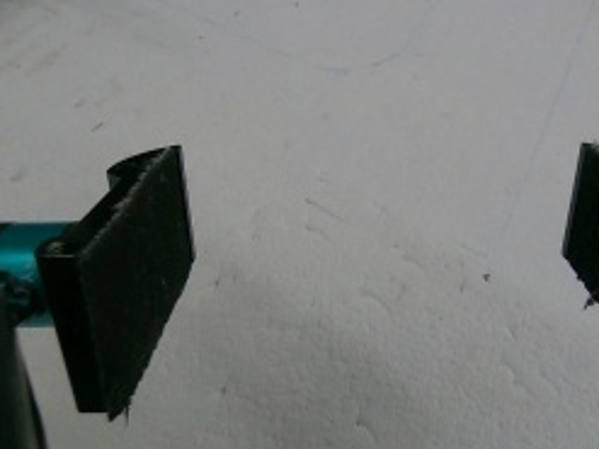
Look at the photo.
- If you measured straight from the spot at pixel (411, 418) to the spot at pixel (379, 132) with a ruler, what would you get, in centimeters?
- around 11 centimeters
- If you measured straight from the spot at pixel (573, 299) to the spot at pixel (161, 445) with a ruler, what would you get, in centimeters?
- around 13 centimeters
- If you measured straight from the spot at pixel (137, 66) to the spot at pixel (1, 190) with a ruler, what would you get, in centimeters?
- around 7 centimeters
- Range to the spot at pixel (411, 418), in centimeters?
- around 14 centimeters
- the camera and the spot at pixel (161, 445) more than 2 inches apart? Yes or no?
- yes
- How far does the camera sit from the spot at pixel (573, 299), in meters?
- around 0.16 meters
